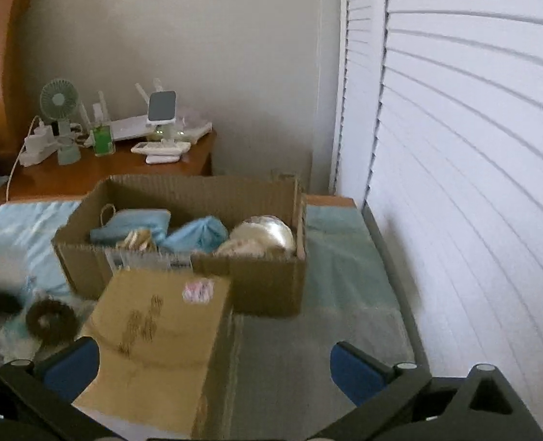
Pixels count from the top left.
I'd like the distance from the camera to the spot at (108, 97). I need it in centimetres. Roughly 91.4cm.
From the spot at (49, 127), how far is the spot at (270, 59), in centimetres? Roughly 60.5cm.
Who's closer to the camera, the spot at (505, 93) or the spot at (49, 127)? The spot at (505, 93).
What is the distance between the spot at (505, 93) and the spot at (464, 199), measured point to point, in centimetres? Roughly 8.9cm.
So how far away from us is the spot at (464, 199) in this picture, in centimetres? Roughly 24.7cm.
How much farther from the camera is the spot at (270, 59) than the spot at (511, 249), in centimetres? Roughly 70.0cm.
